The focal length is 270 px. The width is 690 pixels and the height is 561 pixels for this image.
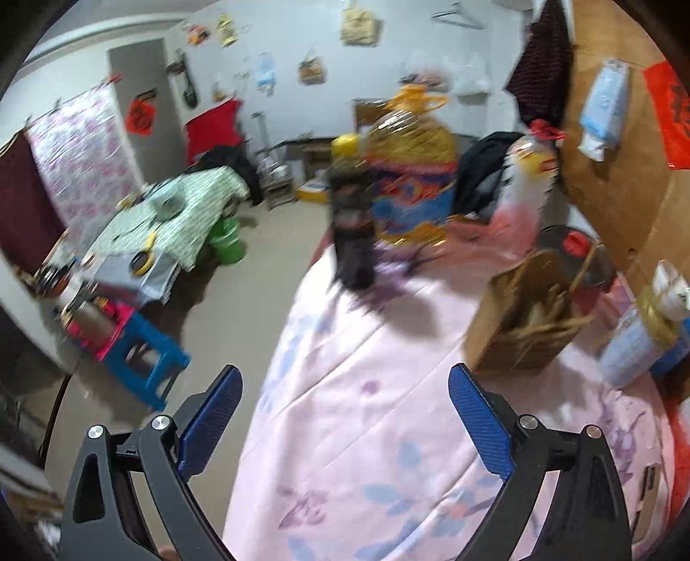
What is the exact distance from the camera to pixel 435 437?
12.12 inches

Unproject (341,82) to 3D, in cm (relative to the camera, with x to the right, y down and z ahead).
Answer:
(-4.4, -181.3, 175.2)

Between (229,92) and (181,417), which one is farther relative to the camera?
(229,92)

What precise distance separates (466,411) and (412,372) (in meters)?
0.293

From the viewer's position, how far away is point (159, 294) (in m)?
1.054

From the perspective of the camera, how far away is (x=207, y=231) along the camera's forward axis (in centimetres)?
144.9

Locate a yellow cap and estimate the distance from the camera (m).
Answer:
[346, 146], 0.322 m

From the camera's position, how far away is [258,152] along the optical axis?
78.62 inches

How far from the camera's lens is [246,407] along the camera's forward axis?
1.070 m

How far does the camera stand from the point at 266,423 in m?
0.328

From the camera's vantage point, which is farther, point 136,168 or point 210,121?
point 210,121

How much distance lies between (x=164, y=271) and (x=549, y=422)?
153.6 cm

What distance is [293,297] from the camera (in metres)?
1.478

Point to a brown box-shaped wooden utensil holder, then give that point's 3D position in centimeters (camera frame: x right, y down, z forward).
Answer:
(524, 319), at (22.9, 3.4, 28.6)

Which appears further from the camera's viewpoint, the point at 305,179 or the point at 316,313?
the point at 305,179

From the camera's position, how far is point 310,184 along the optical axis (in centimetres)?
223.3

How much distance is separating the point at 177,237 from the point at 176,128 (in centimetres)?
185.0

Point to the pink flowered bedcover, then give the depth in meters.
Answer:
[366, 389], 0.364 meters

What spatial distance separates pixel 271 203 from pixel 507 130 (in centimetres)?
204.4

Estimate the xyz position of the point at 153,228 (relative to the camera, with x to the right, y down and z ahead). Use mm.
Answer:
(-1127, -383, 1215)

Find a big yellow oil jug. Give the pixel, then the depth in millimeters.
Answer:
(409,173), 391 millimeters
